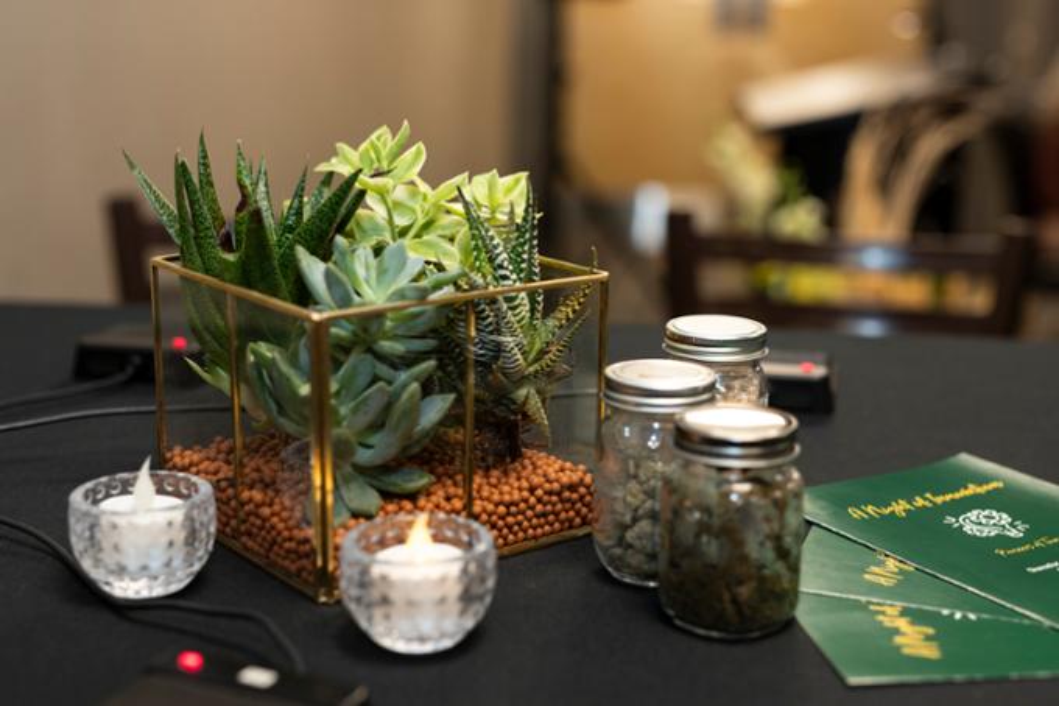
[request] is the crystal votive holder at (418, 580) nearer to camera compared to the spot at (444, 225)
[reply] yep
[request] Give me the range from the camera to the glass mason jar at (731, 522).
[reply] ~39.8 inches
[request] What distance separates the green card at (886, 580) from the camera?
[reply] ~43.8 inches
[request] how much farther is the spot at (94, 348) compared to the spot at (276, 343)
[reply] ~16.9 inches
